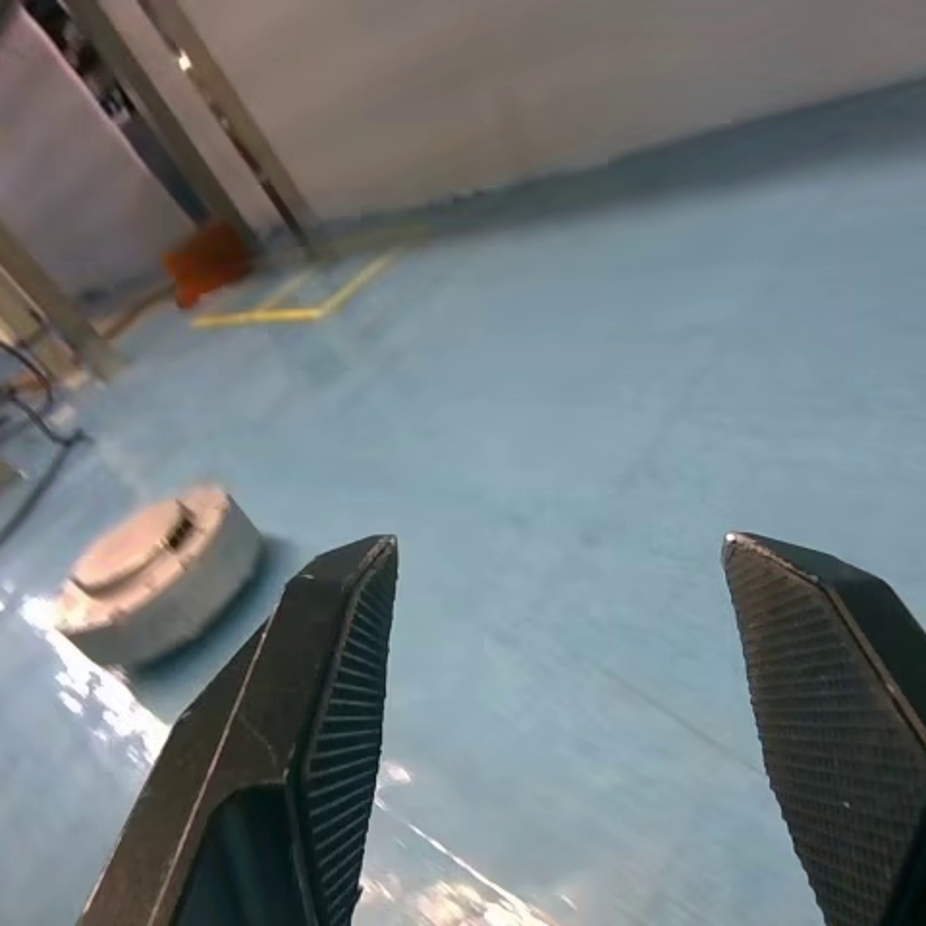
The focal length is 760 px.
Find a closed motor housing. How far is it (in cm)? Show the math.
Location: (157, 573)
Edges: (76, 645), (241, 508)
Apparent size = √((241 − 76)² + (645 − 508)²) = 214 px
True size ≈ 8.8 cm
Distance from the camera = focal length × true size ÷ apparent size = 760 × 8.8 ÷ 214 = 31.3 cm
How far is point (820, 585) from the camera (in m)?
0.080
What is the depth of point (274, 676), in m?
0.070
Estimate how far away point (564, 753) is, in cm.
21.7
